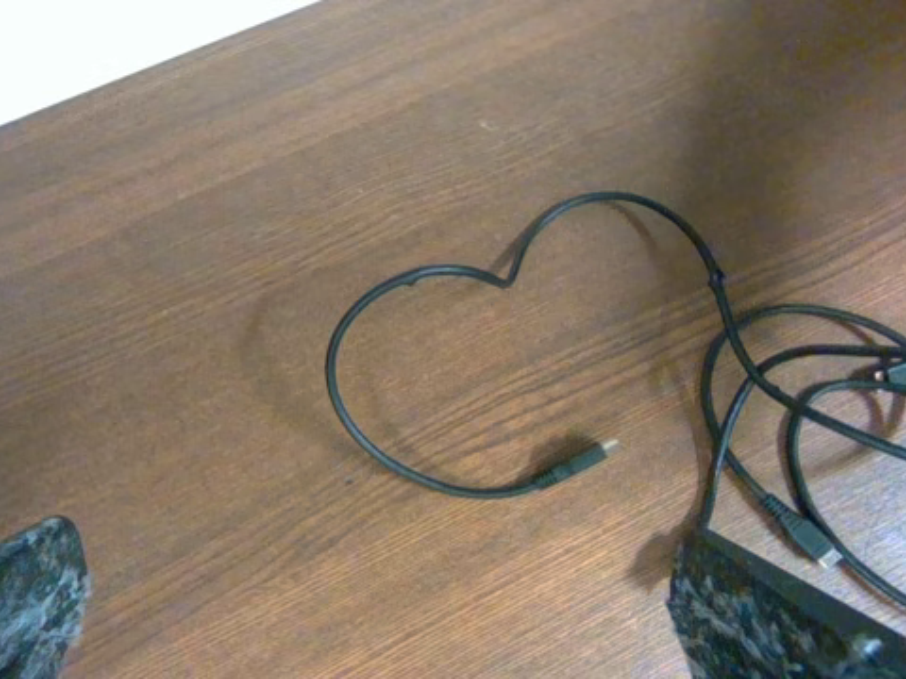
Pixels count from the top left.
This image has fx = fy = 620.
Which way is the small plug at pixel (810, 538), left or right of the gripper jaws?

Right!

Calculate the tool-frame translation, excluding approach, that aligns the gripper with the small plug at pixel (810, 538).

The gripper should go 23 centimetres right and 17 centimetres down.

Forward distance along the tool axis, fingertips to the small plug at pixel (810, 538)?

Something like 18 centimetres.

